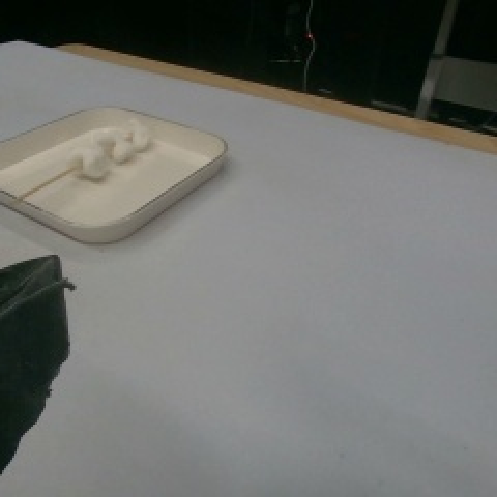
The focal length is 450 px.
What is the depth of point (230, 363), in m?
0.207
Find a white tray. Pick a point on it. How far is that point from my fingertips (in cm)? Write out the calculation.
Where the fingertips would meet: pixel (275, 274), depth ≈ 11.2 cm
White tray: pixel (98, 210), depth ≈ 30.2 cm
Ahead = object depth - fingertip depth = 30.2 - 11.2 = 19.0 cm
Right of the fingertips ≈ -10.3 cm
Down from the fingertips ≈ -3.2 cm
Straight-line distance = √(ahead² + right² + down²) = √(19.0² + (-10.3)² + (-3.2)²) = 21.8 cm
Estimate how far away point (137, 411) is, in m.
0.187
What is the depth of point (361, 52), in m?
1.715
